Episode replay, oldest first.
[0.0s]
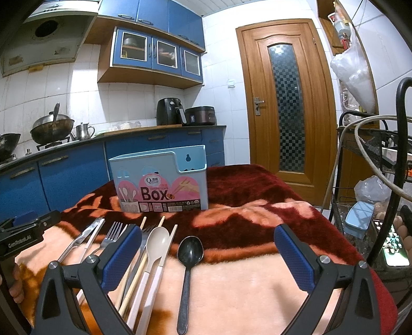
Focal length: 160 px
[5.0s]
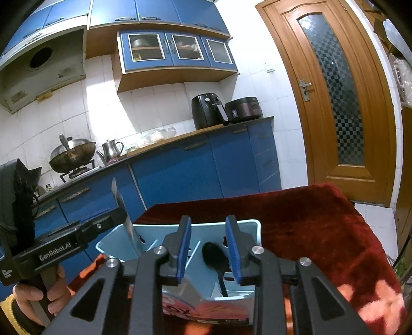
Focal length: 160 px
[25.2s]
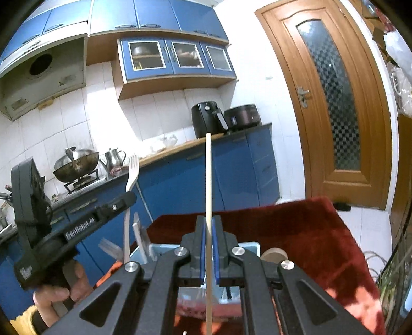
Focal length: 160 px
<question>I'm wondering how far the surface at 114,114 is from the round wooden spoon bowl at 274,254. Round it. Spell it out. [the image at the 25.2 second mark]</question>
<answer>one hundred thirty centimetres</answer>
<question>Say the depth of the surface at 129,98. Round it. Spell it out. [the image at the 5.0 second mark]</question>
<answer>one hundred nine centimetres</answer>
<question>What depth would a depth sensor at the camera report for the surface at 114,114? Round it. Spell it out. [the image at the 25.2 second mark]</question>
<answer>one hundred four centimetres</answer>
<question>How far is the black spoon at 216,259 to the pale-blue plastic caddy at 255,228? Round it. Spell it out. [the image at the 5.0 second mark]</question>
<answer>five centimetres</answer>
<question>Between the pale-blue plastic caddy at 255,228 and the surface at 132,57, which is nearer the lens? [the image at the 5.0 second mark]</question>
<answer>the pale-blue plastic caddy at 255,228</answer>
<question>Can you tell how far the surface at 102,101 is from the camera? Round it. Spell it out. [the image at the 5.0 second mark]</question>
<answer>ninety-six centimetres</answer>
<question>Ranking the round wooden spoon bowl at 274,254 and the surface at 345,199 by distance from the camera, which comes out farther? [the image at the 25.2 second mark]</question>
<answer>the surface at 345,199</answer>
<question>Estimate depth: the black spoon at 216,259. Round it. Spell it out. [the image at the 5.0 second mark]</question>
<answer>fourteen centimetres</answer>
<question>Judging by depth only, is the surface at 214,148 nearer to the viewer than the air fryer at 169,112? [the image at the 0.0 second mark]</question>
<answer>no</answer>
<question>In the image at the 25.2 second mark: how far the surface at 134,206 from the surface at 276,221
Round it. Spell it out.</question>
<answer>sixty-one centimetres</answer>
